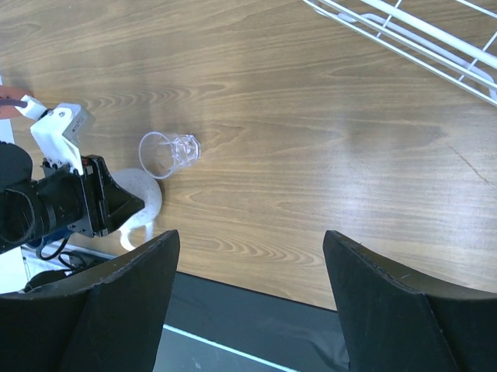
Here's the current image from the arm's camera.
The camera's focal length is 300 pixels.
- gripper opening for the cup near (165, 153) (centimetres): 6.9
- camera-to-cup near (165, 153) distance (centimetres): 48.9
